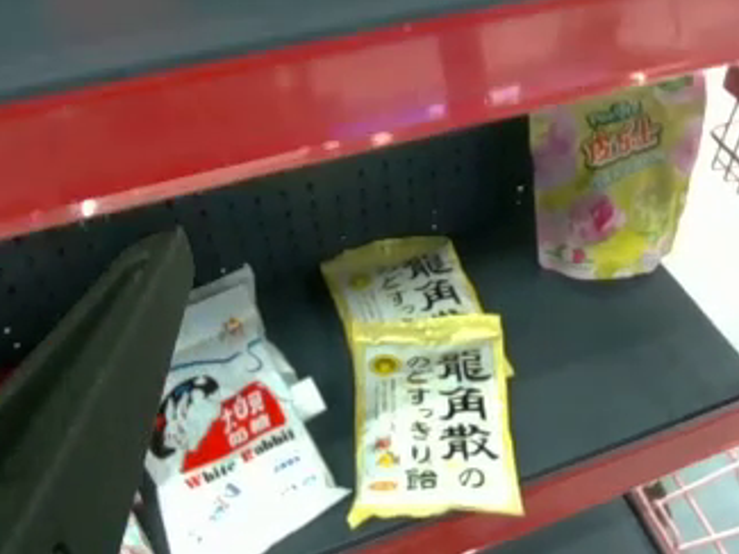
is the point at (421, 1) behind the point at (599, 244) depth-wise
No.
Find the distance between the point at (555, 98) and the camera. Give it in centimeters. Answer in a sentence.
That's 29.1 centimeters.
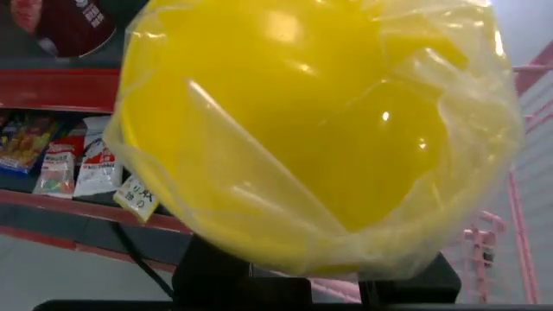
Find the distance between the point at (56, 282) and the camera. Give it in centimeters. Answer in a sentence.
That's 115.7 centimeters.
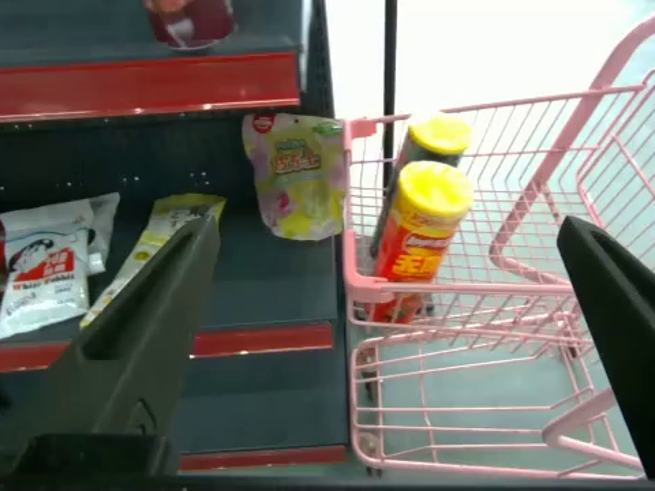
Find the distance between the point at (457, 437) and the camera. Give it in centimeters. Answer in a sentence.
That's 102.8 centimeters.
